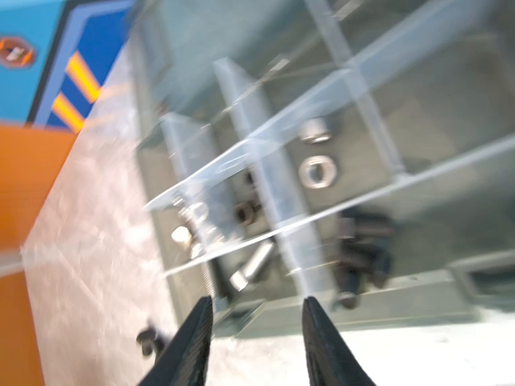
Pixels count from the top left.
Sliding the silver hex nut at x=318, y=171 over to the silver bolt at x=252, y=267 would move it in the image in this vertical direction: down.
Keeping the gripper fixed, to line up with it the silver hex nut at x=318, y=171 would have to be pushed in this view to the left.
